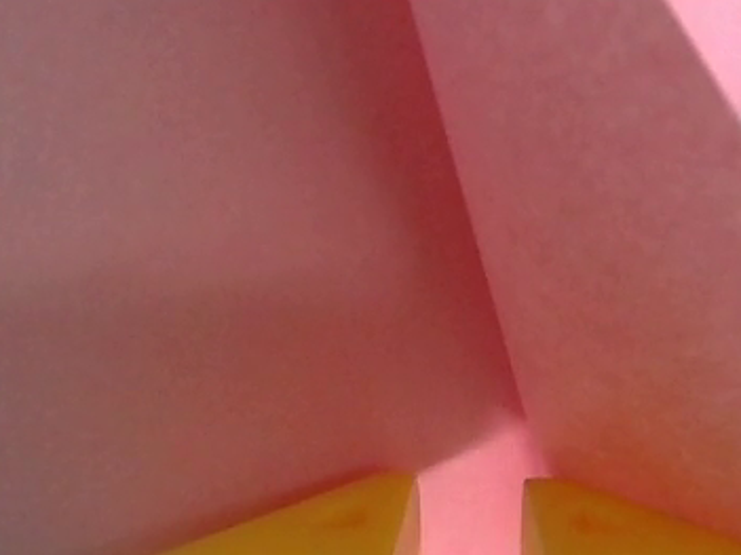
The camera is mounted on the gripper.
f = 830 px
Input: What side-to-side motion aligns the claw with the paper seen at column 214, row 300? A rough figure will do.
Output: Left: 2 cm
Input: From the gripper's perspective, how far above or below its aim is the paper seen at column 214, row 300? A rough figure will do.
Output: Up: 3 cm
